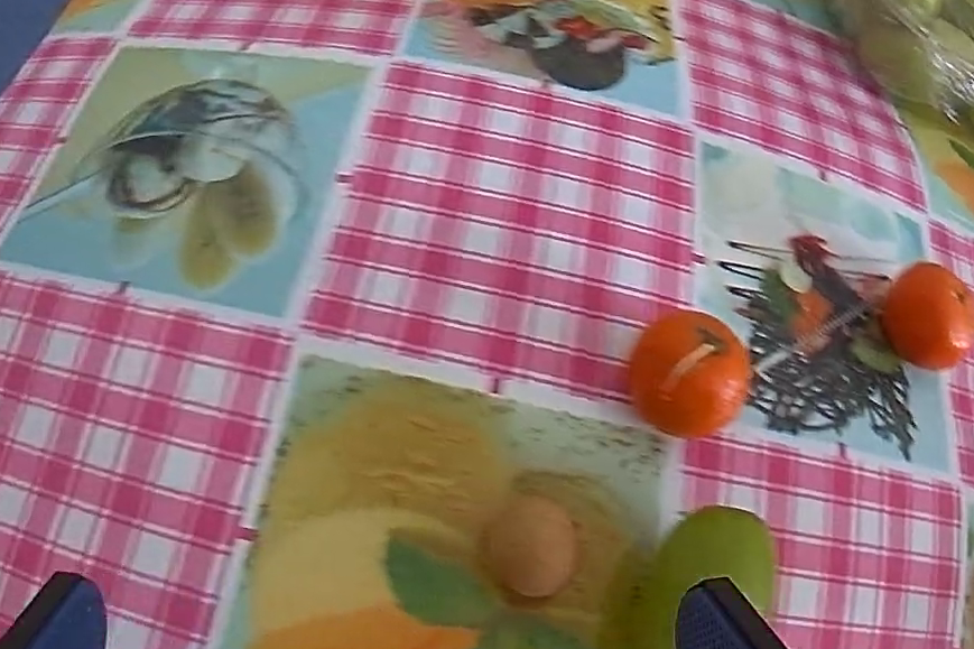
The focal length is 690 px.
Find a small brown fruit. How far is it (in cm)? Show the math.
Location: (528, 547)
Endpoints: (501, 588), (566, 510)
Size in the image = sqrt((566 - 501)**2 + (588 - 510)**2) = 102 px
Physical size ~ 2.6 cm
Depth = focal length * physical size / size in the image = 690 * 2.6 / 102 = 17.6 cm
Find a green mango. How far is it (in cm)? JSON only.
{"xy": [715, 548], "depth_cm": 15.6}
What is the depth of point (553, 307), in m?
0.216
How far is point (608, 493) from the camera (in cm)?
19.3
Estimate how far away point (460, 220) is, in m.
0.228
